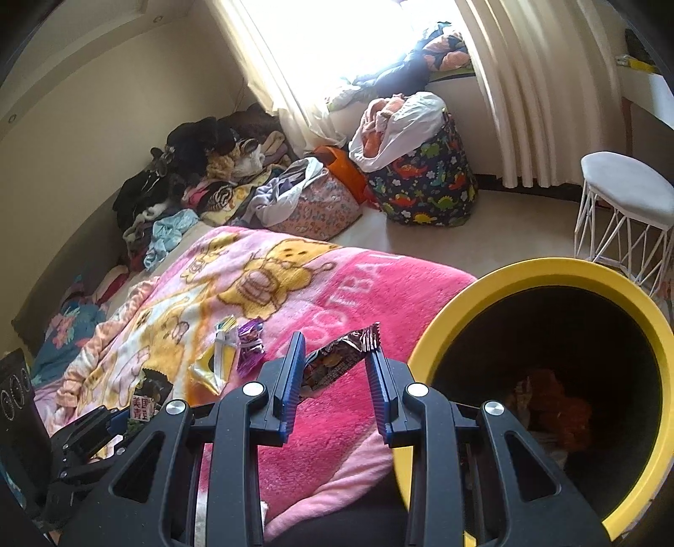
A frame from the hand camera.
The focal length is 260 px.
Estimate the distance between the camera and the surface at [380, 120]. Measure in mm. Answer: approx. 922 mm
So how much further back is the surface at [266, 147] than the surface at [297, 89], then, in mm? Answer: approx. 283 mm
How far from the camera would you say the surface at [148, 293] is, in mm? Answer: approx. 724 mm
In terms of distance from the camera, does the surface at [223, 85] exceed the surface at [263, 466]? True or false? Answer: true
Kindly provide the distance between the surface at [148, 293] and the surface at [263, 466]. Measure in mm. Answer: approx. 804 mm
